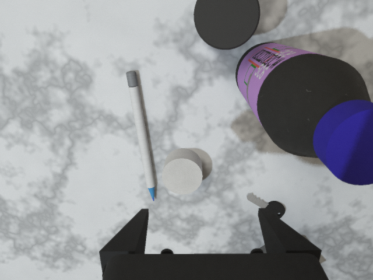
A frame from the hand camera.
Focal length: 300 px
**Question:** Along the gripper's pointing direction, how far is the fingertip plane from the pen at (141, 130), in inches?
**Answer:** 5.0

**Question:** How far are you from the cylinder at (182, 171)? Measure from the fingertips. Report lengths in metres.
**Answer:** 0.117

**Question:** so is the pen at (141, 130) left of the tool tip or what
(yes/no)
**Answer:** Yes

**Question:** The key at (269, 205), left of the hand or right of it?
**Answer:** right

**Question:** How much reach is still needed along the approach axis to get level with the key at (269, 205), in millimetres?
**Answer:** 125

